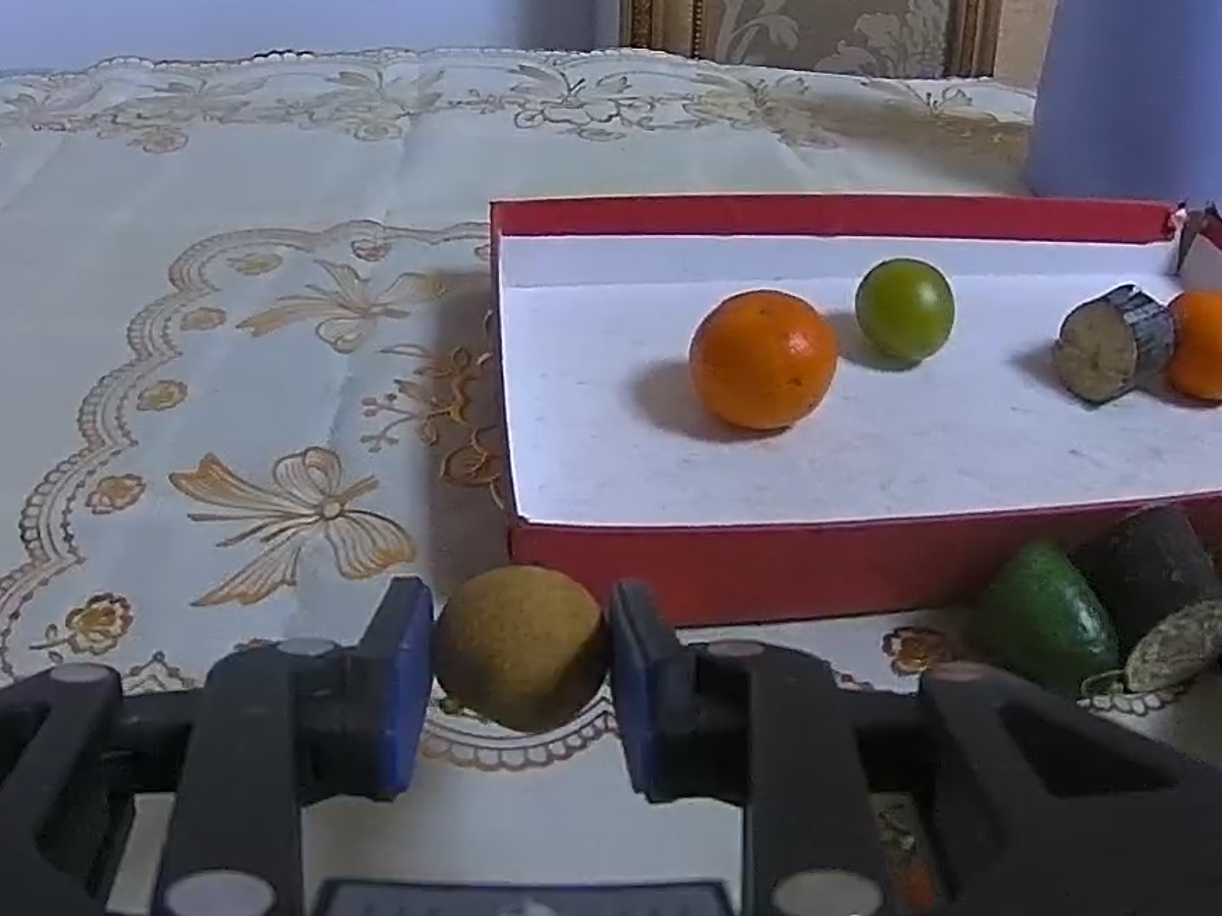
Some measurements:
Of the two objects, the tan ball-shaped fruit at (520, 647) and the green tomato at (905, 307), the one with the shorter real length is the tan ball-shaped fruit.
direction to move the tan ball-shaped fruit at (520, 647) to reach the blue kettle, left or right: right
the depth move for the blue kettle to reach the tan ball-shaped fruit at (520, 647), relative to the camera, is closer
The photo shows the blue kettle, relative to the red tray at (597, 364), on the right.
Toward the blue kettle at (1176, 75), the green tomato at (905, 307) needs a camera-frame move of 181 mm to the right, 116 mm up and 79 mm forward.
